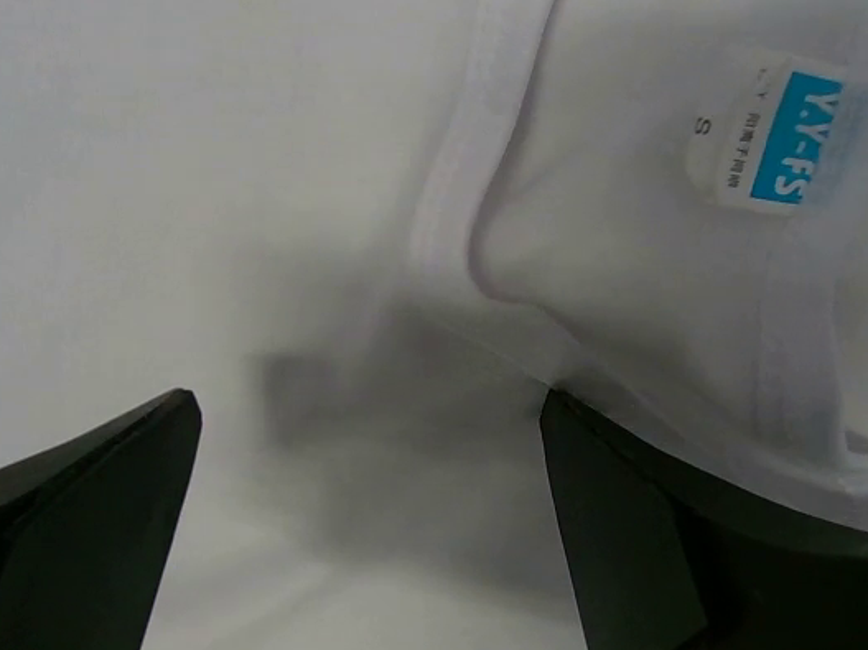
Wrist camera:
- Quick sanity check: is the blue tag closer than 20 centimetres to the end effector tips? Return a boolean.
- true
